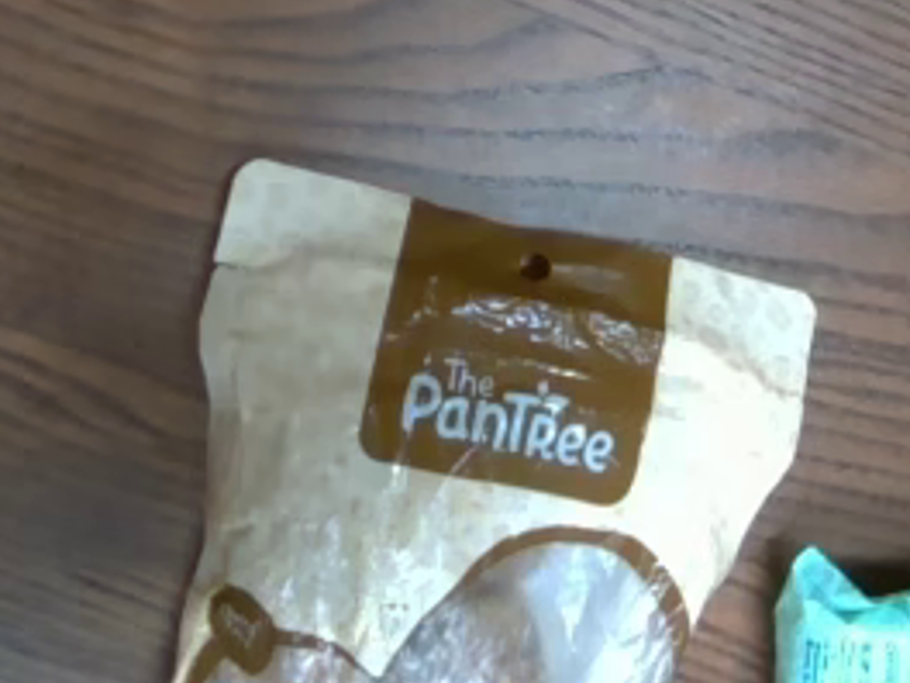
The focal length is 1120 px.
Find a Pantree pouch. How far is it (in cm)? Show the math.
Location: (508, 394)
Endpoints: (209, 520), (697, 613)
Apparent size = sqrt((697 - 209)^2 + (613 - 520)^2) = 497 px
True size ≈ 12.7 cm
Depth = focal length * true size / apparent size = 1120 * 12.7 / 497 = 28.6 cm
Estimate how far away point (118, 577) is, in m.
0.29
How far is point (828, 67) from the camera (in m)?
0.30
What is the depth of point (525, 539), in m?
0.27
